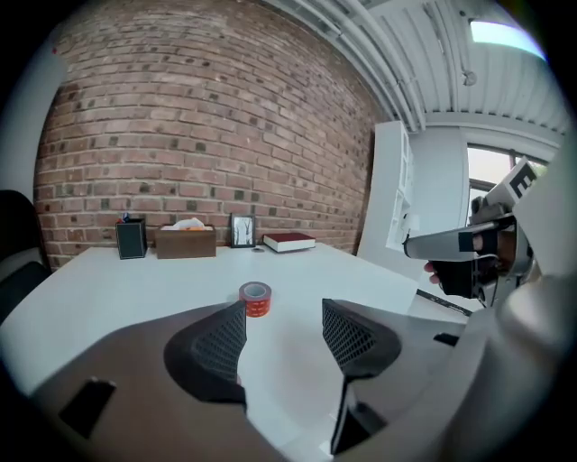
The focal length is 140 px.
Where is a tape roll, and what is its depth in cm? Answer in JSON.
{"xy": [254, 299], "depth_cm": 22.9}
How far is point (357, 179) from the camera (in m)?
1.08
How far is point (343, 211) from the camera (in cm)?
104.9
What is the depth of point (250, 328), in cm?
20.3
